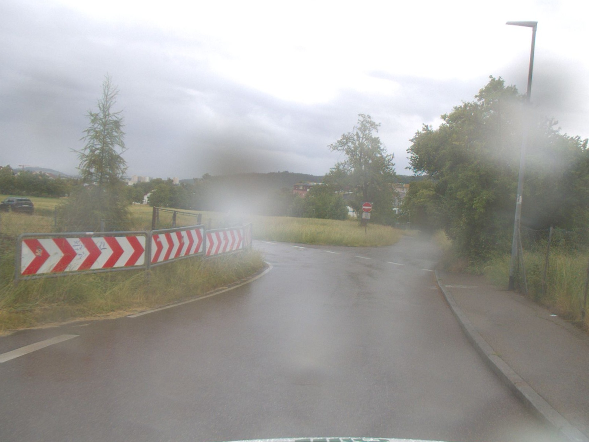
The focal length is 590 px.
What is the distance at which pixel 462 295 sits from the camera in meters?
12.7

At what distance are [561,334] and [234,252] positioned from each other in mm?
8727

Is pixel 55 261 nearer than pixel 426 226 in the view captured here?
Yes

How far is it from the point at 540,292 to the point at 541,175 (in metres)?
6.51

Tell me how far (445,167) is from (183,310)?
16.0 metres

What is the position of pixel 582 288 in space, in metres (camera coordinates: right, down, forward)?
(4.74, 1.05, 9.67)

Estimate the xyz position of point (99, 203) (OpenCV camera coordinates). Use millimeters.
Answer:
(-7391, -633, 22723)

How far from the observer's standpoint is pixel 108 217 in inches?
889

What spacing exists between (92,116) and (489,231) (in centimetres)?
1523

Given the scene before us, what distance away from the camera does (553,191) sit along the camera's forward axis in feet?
66.0

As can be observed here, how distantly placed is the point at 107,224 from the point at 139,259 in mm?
12174

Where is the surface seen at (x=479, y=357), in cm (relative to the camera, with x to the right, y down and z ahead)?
(219, 154, 696)

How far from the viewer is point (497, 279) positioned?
53.0 ft

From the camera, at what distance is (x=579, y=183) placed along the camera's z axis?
18.2 metres

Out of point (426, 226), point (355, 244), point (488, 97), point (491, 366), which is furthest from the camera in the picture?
point (426, 226)

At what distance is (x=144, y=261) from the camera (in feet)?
35.5

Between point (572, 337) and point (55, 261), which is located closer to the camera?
point (572, 337)

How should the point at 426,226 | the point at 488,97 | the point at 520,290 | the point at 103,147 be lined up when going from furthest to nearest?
the point at 426,226, the point at 103,147, the point at 488,97, the point at 520,290

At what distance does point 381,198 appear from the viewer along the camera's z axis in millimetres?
58196

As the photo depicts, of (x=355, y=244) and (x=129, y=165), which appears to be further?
(x=355, y=244)

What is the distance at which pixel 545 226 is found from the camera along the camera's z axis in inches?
802

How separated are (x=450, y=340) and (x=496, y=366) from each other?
5.68 feet

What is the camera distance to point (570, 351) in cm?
703
